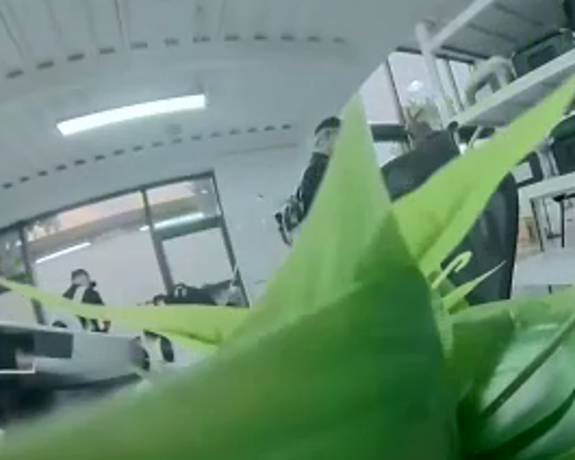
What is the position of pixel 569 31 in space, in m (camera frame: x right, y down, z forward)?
(1.010, -0.862, 0.905)

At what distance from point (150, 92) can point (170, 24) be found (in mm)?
877

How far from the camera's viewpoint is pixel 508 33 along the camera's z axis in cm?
135.6

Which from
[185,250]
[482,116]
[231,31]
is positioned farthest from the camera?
[185,250]

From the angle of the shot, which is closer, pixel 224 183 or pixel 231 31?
pixel 231 31

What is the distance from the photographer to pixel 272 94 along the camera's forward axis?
387.9cm

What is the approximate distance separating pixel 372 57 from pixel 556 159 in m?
2.628

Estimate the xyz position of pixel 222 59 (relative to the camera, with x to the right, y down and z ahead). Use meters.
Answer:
(-0.622, -1.462, 2.908)

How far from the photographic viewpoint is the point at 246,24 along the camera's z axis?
2.694m

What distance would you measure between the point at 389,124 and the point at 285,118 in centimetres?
217.9

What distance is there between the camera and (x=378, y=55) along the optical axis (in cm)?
317.4

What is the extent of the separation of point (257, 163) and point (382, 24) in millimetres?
2642

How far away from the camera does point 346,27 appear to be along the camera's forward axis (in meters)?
2.871

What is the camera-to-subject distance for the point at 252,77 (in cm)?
345.2

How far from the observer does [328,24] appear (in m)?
2.834

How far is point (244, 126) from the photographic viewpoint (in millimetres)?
4604

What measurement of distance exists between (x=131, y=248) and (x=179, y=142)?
1.515 meters

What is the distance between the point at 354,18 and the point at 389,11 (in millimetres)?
310

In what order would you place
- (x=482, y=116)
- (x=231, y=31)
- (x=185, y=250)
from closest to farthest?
(x=482, y=116) < (x=231, y=31) < (x=185, y=250)

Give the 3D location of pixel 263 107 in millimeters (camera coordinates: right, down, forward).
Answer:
(-338, -1498, 4180)

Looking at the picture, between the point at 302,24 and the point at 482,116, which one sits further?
the point at 302,24

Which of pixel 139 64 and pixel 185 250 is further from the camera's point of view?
pixel 185 250

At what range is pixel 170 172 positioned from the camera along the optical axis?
472.2 cm
